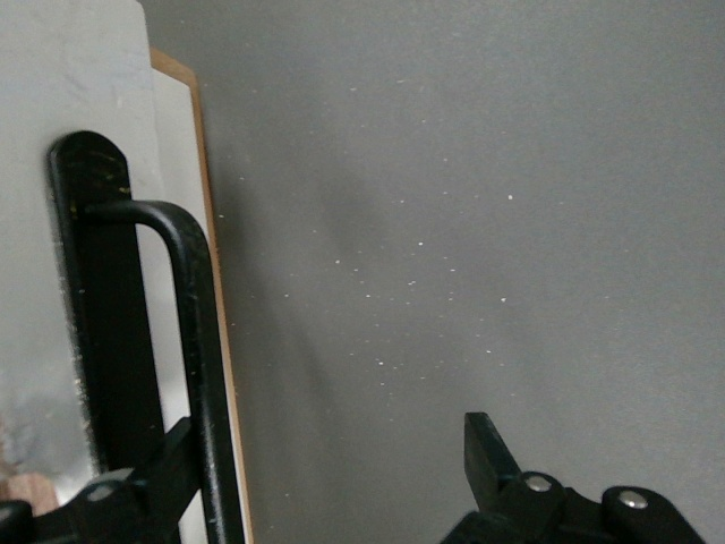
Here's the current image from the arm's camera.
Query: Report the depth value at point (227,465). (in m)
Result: about 0.137 m
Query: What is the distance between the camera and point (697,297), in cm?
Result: about 25.1 cm
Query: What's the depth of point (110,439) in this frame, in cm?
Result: about 14.8 cm
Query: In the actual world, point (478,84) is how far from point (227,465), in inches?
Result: about 9.2 in
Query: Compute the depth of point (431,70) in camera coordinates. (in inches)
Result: about 10.1 in
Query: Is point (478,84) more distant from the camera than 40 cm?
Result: no
